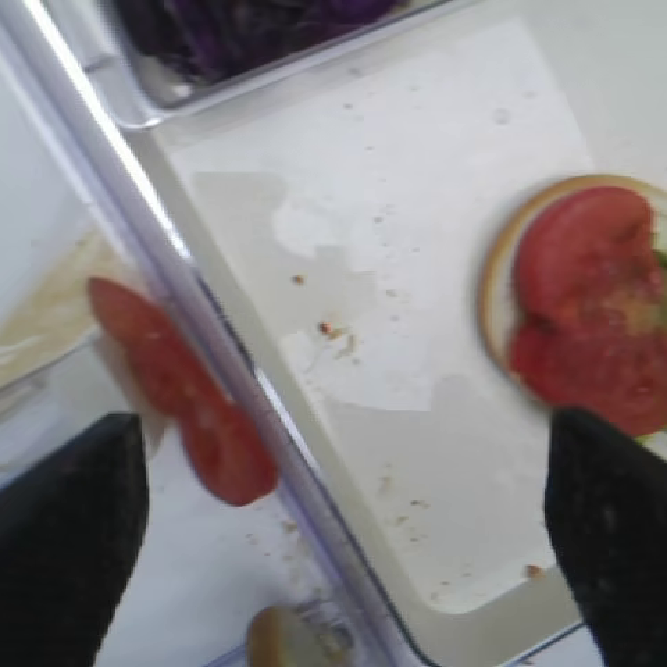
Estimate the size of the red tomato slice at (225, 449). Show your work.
Real span ≈ 3.5 cm
Endpoints: (203, 409), (253, 500)
Span in pixels = √((253 − 203)² + (500 − 409)²) = 104 px
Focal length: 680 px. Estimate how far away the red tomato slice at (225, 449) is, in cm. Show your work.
Depth = focal length × real span ÷ span in pixels = 680 × 3.5 ÷ 104 = 22.9 cm
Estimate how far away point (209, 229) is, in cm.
24.3
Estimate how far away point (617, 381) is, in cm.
24.1
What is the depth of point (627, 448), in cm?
9.9
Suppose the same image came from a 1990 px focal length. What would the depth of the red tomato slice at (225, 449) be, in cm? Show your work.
Depth = focal length × real span ÷ span in pixels = 1990 × 3.5 ÷ 104 = 67.0 cm
